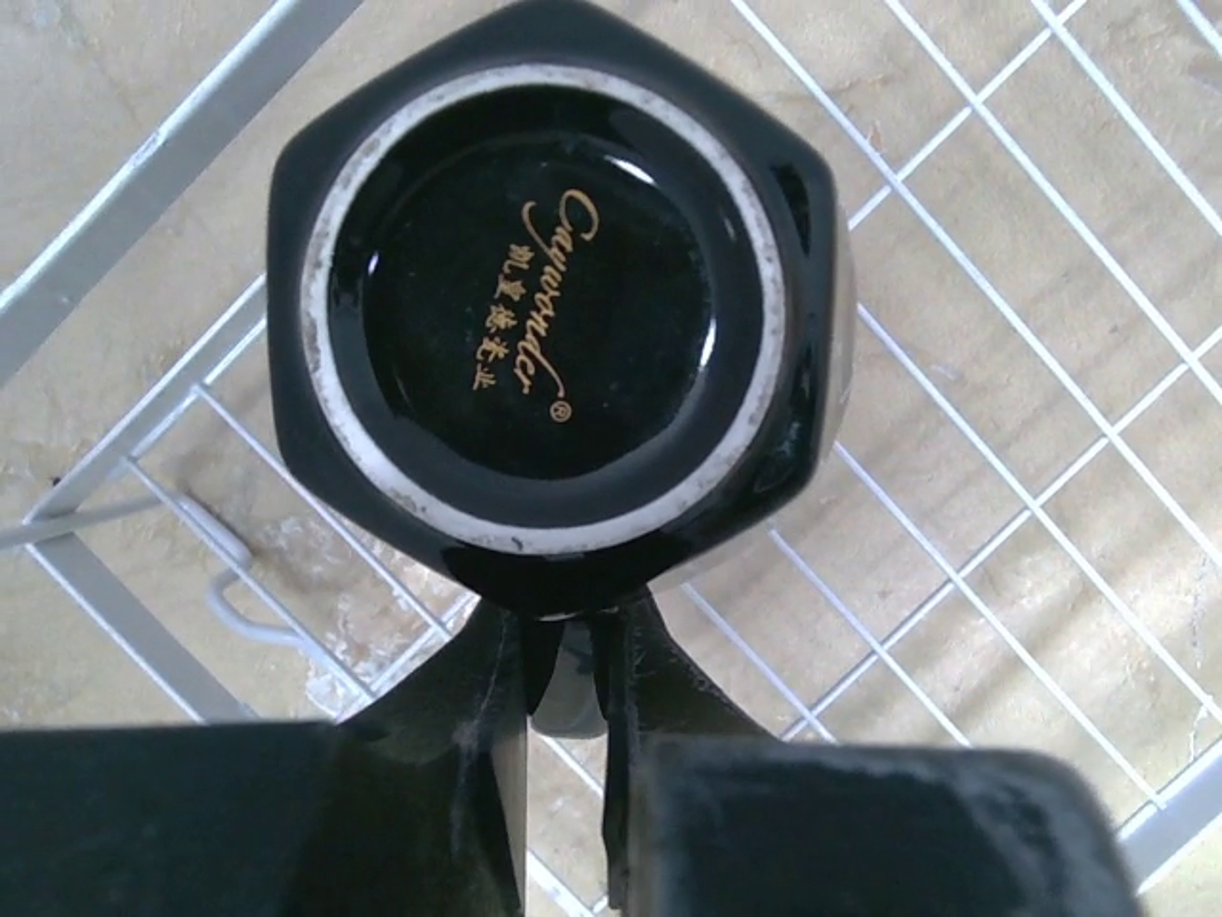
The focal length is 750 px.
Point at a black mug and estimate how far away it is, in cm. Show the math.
Location: (562, 300)
Edges: (290, 144), (810, 477)
Size in pixels = √((810 - 290)² + (477 - 144)²) = 617 px
Physical size ≈ 6.7 cm
Depth = focal length · physical size / size in pixels = 750 · 6.7 / 617 = 8.1 cm
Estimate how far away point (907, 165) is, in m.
0.213
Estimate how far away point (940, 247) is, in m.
0.225
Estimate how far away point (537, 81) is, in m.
0.075
